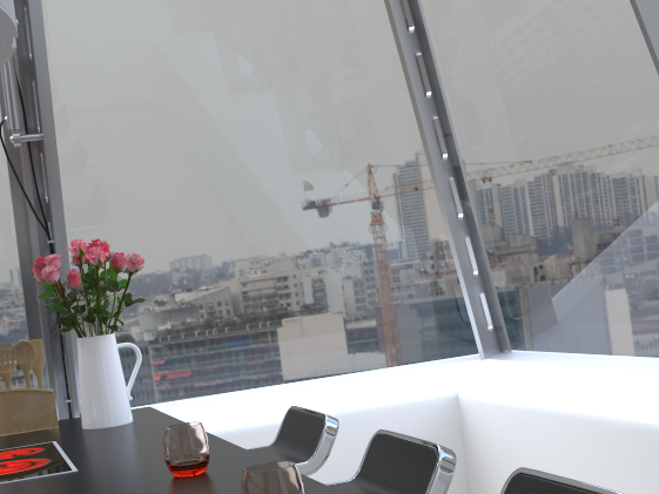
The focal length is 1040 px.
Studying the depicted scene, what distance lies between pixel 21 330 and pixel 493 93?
2.31 metres

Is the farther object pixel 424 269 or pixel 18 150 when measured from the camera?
pixel 424 269

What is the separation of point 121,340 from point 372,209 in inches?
53.2

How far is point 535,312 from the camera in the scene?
5016 mm

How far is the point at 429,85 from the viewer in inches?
195

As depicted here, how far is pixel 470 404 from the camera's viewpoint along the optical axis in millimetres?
4691

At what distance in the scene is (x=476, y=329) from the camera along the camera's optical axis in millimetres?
5135

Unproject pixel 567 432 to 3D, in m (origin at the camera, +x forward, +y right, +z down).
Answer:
(3.93, 0.88, 0.69)

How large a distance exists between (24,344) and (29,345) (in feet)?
0.06

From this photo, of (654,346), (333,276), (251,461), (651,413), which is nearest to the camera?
(251,461)

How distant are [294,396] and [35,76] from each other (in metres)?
1.83

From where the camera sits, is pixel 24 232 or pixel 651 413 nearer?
pixel 651 413

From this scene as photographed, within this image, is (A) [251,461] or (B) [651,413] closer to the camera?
(A) [251,461]

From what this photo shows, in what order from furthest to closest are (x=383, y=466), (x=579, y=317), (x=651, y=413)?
(x=579, y=317)
(x=651, y=413)
(x=383, y=466)

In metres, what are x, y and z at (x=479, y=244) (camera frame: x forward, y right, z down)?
(5.20, 0.73, -0.01)

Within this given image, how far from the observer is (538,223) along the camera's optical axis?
467 centimetres

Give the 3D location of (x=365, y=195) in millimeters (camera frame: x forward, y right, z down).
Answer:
(5022, 169, -243)

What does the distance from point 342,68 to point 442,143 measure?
0.61 metres

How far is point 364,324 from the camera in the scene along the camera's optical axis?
5.17m

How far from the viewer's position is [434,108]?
4967mm

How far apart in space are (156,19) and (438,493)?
9.75 ft

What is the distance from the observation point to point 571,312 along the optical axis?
472cm

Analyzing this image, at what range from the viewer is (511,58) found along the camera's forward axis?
4.35 metres
